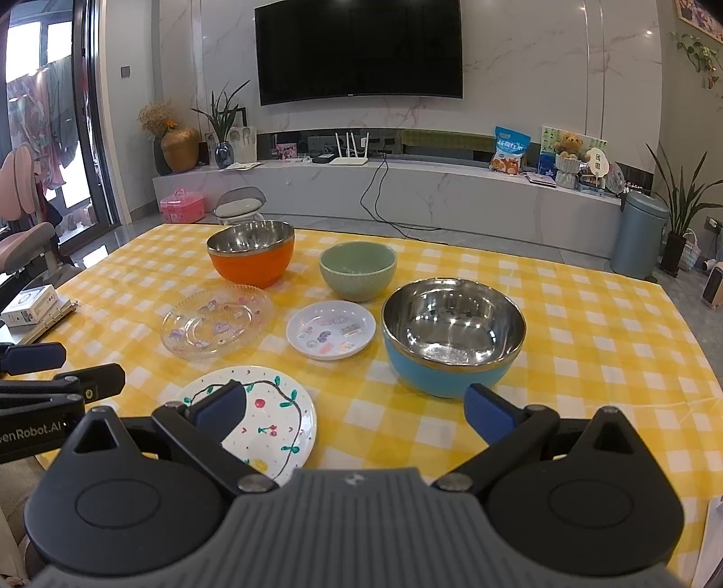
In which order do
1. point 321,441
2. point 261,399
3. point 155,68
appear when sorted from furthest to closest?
point 155,68, point 261,399, point 321,441

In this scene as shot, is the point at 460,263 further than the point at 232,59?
No

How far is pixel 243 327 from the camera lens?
38.3cm

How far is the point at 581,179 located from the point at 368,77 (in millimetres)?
1215

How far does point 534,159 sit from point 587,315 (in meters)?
1.517

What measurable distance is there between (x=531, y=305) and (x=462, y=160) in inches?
60.09

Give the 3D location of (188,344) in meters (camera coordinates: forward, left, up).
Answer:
(0.358, 0.195, -0.046)

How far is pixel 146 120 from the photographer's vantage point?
6.037 ft

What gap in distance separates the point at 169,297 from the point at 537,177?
5.529 feet

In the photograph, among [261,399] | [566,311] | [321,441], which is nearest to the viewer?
[321,441]

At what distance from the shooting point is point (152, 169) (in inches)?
86.57

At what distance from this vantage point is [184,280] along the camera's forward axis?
490mm

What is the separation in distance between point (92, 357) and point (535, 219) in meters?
1.715

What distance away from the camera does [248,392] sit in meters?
0.295

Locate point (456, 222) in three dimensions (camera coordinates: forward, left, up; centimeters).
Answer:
(161.4, -49.7, 41.2)

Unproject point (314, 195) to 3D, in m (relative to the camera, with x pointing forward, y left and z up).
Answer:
(1.788, 0.232, 0.601)

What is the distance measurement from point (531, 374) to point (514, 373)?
0.020 m

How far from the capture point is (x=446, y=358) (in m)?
0.290

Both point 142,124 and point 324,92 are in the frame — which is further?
point 142,124

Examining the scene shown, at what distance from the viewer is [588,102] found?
119.9cm

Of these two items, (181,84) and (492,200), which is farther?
(181,84)

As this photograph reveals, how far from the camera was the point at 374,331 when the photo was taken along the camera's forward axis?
0.348m

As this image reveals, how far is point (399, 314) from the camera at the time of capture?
307 millimetres
